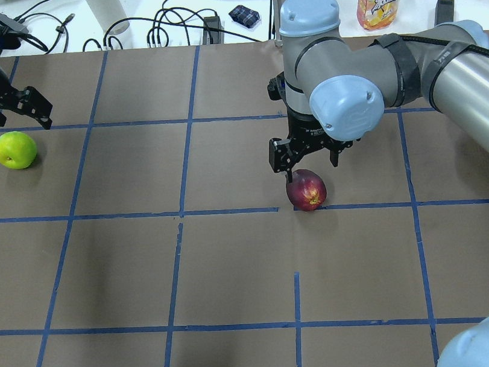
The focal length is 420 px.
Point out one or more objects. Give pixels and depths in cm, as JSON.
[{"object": "orange drink bottle", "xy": [372, 14], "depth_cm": 115.3}]
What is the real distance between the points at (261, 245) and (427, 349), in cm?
36.7
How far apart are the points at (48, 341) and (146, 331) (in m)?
0.187
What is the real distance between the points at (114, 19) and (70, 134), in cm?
40.5
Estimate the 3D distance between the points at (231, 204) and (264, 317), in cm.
25.1
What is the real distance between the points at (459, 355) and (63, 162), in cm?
97.4
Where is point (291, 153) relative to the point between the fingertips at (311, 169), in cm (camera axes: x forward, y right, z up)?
-6.2, -3.8, 2.1
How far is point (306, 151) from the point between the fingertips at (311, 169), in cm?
8.0
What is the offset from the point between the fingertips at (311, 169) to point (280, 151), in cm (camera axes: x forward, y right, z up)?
-9.4, -5.7, 2.1
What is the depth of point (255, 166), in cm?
93.7
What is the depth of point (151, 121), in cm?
99.8
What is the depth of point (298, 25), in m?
0.508
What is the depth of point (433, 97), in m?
0.480
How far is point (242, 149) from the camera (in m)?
0.952
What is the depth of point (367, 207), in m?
0.874
